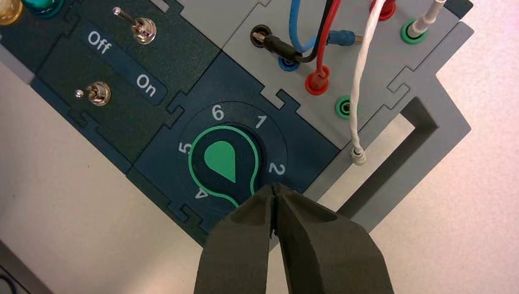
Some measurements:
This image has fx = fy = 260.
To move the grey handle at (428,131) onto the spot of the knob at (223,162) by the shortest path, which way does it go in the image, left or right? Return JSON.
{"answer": "left"}

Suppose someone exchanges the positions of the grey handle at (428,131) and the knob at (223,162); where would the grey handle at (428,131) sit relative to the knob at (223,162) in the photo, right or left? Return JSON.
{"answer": "left"}

